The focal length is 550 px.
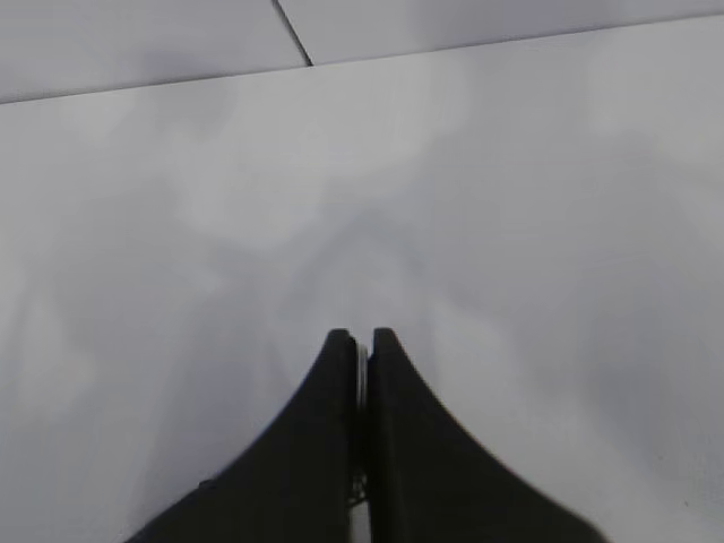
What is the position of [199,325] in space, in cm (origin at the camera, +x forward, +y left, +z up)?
(28.4, 8.4, -3.8)

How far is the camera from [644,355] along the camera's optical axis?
0.216 m

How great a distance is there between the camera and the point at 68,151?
36.8 centimetres

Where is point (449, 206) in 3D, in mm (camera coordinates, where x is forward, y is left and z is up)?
(267, -41, 21)

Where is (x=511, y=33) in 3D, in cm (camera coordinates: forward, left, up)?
(28.4, -7.5, 11.1)

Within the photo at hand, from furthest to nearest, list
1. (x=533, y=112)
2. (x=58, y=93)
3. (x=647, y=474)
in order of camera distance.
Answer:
1. (x=58, y=93)
2. (x=533, y=112)
3. (x=647, y=474)

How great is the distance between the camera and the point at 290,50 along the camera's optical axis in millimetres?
318

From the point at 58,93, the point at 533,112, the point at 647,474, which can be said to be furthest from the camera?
the point at 58,93

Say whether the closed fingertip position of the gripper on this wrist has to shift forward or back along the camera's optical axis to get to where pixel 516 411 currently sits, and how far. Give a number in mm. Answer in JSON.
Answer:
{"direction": "forward", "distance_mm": 101}

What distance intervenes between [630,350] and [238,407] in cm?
17.1

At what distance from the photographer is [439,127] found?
0.286m

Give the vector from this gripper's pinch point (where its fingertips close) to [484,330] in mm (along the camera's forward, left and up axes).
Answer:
(117, -53, -9)

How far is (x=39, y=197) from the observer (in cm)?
35.9

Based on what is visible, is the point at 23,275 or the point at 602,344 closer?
the point at 602,344

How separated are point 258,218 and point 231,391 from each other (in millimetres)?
91

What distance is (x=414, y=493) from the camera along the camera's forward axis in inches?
2.53

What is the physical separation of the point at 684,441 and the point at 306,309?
0.164 meters

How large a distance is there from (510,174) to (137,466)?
0.733 feet

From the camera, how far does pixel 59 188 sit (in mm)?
357

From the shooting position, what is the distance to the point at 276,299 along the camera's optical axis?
0.276 meters

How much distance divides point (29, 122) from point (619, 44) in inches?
14.89

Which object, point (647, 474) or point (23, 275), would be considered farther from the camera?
point (23, 275)

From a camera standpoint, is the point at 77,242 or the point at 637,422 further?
the point at 77,242

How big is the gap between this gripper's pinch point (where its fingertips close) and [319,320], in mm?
145

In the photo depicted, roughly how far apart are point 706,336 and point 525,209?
0.284 feet

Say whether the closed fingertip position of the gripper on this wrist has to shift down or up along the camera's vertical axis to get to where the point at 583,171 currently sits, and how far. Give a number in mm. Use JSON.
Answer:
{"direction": "up", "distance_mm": 62}

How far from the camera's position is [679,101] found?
0.826 ft
